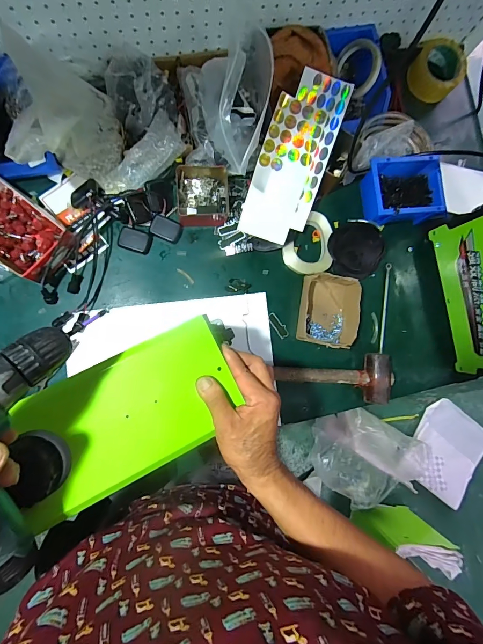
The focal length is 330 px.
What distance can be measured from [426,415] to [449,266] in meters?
1.097

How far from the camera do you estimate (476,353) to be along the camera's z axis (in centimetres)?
63.3

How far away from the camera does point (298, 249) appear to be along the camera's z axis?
27.02 inches

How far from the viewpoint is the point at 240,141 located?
2.010 ft

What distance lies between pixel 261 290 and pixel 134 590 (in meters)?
0.511

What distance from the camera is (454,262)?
2.124 feet

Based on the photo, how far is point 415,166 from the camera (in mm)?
671

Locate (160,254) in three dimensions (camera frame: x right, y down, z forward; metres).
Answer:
(-0.162, -0.135, 0.662)

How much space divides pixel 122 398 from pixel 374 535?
1.322m

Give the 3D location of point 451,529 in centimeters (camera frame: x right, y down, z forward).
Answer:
(91.9, 90.7, 145.4)

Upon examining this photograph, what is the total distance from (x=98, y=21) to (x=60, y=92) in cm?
20.9

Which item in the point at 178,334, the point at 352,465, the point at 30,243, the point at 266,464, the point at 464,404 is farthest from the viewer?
the point at 464,404

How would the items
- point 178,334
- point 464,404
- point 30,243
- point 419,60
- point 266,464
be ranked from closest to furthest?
point 266,464, point 178,334, point 30,243, point 419,60, point 464,404

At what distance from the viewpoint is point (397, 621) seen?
0.288 meters

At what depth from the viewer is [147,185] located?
63.0cm

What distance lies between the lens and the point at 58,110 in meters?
0.446

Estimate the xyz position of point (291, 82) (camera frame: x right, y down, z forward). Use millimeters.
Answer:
(92, -444, 617)

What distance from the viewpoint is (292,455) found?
4.610ft

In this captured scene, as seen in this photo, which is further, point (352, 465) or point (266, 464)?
point (352, 465)

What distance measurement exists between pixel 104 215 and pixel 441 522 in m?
1.781

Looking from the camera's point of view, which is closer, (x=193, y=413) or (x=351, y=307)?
(x=193, y=413)

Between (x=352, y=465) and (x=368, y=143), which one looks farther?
(x=352, y=465)

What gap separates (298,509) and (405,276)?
55.4 cm
